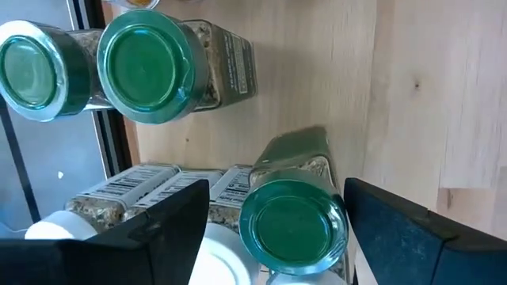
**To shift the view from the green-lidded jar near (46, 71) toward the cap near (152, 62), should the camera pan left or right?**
Right.

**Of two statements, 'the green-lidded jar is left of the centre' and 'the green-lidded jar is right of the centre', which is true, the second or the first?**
The first.

